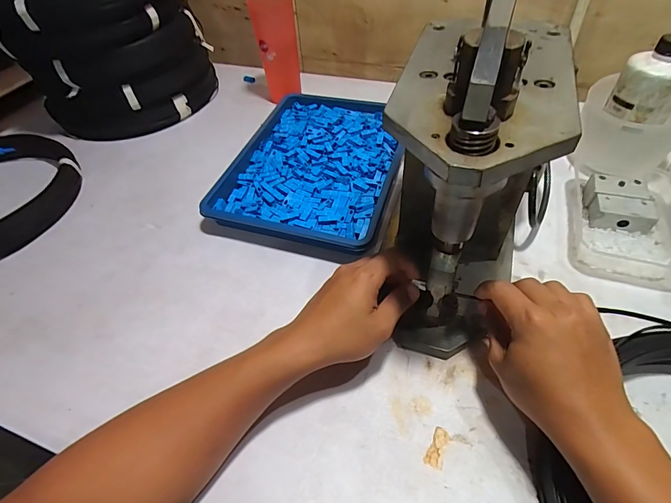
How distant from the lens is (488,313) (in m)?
0.349

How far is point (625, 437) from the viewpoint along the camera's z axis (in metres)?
0.250

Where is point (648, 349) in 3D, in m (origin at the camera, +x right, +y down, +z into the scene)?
(0.287, 0.090, 0.345)

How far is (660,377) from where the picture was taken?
1.171 feet

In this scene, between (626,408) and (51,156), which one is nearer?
(626,408)

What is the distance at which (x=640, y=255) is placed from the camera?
442 millimetres

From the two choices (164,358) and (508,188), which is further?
(164,358)

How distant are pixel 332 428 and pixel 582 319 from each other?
228 millimetres

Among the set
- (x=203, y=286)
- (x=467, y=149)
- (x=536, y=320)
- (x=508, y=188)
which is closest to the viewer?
(x=467, y=149)

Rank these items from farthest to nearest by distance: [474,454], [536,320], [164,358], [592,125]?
[592,125] > [164,358] > [474,454] > [536,320]

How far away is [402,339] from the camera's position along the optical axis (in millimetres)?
391

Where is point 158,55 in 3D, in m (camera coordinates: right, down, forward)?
(-0.296, -0.329, 0.630)

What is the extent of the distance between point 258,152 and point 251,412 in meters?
0.401

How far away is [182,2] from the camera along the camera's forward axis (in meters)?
0.677

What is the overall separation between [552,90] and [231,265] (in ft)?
1.258

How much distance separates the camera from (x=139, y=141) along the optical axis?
0.670 m

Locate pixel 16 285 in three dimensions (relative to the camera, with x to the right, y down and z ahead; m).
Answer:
(-0.397, 0.042, 0.468)

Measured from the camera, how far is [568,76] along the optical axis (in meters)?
0.299

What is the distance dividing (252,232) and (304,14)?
593 mm

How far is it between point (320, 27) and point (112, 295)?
2.332 feet

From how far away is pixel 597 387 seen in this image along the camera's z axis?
269 mm

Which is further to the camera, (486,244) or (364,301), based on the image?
(486,244)

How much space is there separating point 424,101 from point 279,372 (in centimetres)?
24.6
